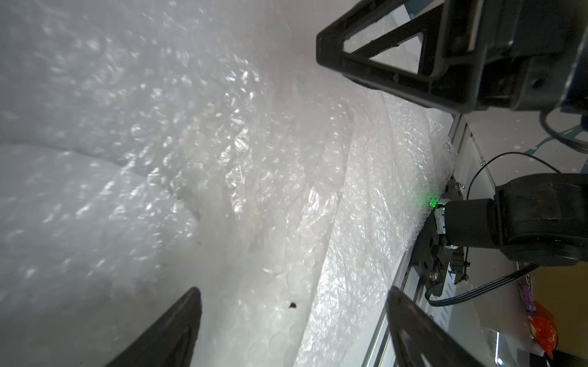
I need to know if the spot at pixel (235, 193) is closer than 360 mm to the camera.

yes

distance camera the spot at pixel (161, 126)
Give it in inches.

5.0 in

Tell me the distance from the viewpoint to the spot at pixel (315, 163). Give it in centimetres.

19.3 cm

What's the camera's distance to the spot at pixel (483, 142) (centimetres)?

49.9 cm

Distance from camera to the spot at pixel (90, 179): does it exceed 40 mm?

yes

